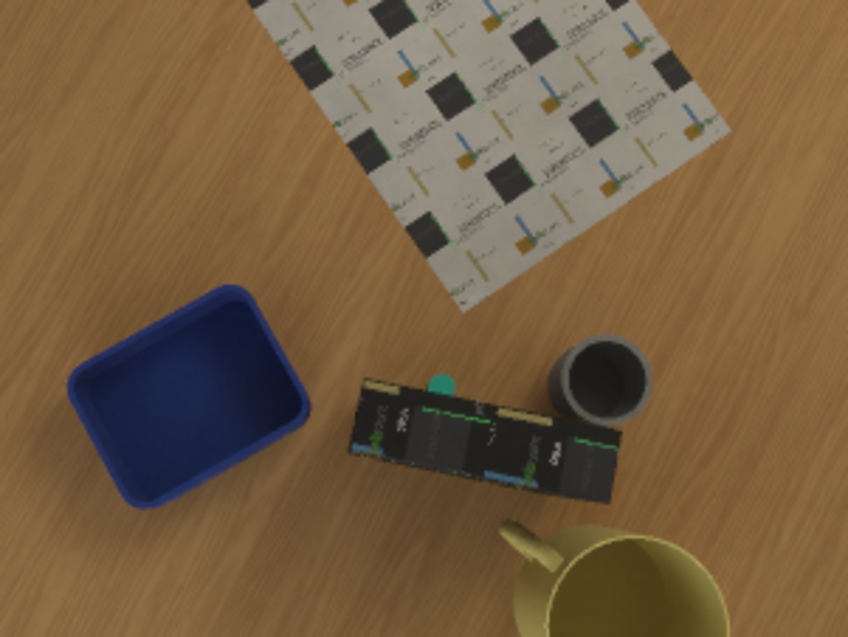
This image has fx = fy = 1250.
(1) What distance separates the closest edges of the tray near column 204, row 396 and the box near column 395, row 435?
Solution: 0.027m
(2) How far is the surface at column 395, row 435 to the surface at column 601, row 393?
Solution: 0.219m
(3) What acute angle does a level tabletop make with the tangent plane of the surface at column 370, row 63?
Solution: 0°
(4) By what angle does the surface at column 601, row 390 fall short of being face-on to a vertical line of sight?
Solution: 1°
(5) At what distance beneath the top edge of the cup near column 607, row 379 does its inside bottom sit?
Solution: 0.053m
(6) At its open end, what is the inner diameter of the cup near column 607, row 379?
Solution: 0.045m
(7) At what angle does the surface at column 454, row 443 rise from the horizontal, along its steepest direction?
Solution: 0°
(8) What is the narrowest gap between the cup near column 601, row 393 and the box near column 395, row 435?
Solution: 0.011m
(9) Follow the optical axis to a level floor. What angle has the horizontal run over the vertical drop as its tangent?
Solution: 8°
